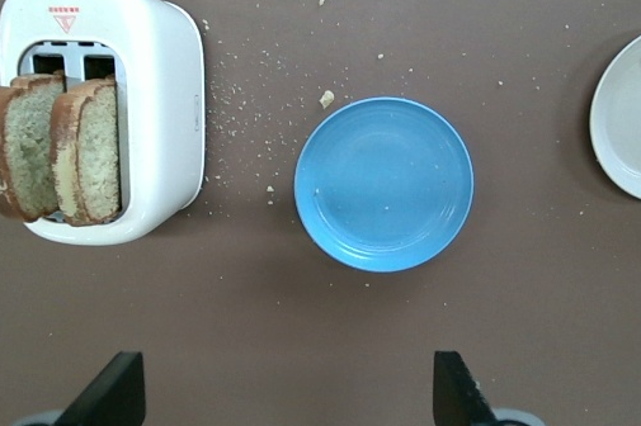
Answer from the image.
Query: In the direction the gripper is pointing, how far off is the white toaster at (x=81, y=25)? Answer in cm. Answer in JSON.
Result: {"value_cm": 23.3}
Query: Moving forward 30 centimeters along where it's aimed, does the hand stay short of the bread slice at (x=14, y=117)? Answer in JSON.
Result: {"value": false}
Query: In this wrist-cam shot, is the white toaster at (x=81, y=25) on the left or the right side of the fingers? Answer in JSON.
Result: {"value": "left"}
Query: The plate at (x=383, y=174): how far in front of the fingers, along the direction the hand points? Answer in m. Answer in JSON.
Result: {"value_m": 0.399}
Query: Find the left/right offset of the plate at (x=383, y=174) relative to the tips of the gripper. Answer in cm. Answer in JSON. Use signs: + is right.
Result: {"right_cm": 8.0}
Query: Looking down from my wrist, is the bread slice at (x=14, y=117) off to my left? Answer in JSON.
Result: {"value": true}
